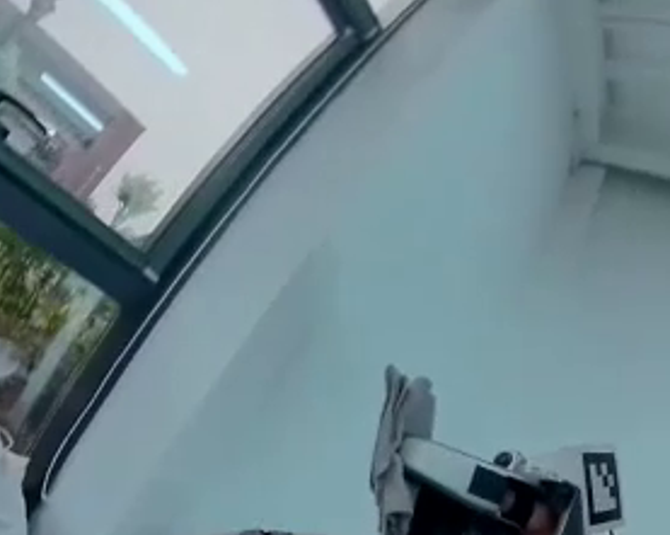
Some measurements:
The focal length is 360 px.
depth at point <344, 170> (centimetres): 65.9
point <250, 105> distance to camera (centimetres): 76.6
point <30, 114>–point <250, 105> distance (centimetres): 43.1
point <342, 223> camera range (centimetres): 61.2
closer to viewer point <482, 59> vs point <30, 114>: point <30, 114>
